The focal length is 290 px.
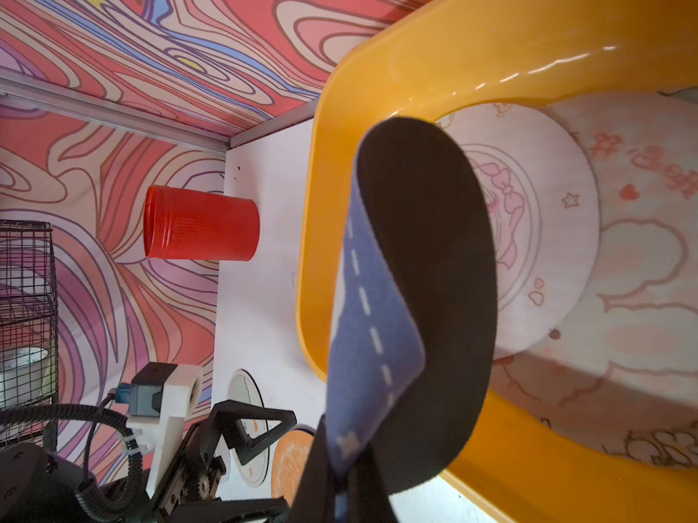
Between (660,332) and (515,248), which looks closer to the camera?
(660,332)

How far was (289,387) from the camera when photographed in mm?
422

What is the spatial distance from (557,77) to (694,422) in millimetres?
190

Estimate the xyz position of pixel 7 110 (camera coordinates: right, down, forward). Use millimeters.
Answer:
(-534, -221, 455)

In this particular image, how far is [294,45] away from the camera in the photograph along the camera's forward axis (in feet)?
0.99

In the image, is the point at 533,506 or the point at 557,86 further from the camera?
the point at 557,86

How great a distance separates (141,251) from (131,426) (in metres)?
0.46

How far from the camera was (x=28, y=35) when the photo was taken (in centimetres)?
35.3

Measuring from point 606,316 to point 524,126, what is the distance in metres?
0.12

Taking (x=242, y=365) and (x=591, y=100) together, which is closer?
(x=591, y=100)

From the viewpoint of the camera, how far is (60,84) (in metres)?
0.47

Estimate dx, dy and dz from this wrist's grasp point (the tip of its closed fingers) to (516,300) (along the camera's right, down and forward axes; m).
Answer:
(0.110, -0.027, 0.099)

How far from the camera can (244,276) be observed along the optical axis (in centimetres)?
55.5

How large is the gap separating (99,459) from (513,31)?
884mm

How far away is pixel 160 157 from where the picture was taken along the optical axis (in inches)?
23.82

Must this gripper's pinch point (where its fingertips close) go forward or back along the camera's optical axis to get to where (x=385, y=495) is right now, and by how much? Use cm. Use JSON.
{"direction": "back", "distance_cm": 3.3}

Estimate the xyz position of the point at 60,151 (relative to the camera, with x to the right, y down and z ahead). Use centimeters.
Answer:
(-49.5, -17.7, 50.0)

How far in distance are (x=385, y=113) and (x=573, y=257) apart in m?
0.20

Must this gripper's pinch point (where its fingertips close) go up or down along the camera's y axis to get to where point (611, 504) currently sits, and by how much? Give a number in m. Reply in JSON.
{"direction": "down", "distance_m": 0.059}

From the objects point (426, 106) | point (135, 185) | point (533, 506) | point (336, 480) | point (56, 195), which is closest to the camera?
point (336, 480)

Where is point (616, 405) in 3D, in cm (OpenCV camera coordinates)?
(14.6, 7.3, 16.0)

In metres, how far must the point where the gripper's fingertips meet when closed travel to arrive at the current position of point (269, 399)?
0.42

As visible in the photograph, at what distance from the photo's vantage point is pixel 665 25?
0.486 ft

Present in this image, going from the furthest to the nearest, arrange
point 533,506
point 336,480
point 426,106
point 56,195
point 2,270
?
point 56,195, point 2,270, point 426,106, point 533,506, point 336,480

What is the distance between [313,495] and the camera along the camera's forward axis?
2.46 inches

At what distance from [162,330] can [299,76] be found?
0.57m

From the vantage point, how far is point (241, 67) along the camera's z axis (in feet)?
1.17
